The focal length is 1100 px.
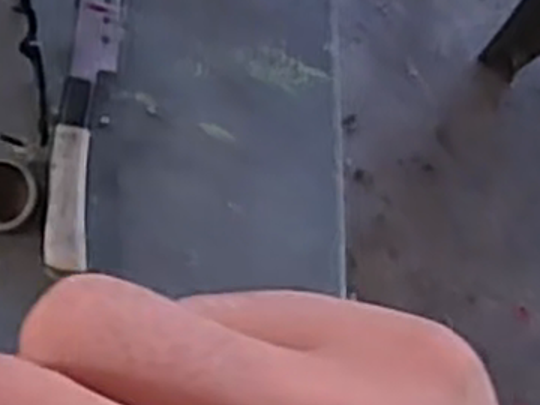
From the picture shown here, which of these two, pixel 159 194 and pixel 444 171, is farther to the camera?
pixel 444 171

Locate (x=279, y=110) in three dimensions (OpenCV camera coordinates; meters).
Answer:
(0.006, -0.056, 0.680)

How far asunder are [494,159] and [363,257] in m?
0.226

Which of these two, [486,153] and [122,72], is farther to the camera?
[486,153]

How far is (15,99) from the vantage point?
65.2 centimetres

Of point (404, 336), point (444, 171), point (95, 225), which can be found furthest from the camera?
point (444, 171)

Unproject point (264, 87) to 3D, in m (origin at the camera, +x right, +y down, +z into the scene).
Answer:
(-0.003, -0.070, 0.681)

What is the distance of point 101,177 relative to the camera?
67.0 cm

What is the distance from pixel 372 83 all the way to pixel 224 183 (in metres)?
0.792

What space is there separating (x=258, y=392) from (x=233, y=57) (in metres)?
0.546

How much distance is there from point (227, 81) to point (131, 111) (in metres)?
0.061

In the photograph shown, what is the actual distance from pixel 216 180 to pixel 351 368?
0.526 metres

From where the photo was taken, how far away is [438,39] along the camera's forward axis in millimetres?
1468

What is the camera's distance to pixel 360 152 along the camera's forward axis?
4.721 feet

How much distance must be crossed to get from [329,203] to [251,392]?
52.9cm

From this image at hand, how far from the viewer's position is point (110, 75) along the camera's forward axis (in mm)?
672

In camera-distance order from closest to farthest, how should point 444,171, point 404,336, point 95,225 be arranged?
point 404,336
point 95,225
point 444,171

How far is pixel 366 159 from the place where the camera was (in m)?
1.439

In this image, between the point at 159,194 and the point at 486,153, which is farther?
the point at 486,153

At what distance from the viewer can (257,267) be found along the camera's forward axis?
0.678 meters

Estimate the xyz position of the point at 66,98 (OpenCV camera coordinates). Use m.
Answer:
(-0.122, -0.062, 0.665)

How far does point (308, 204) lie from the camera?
675 millimetres

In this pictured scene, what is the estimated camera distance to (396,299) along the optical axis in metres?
1.416
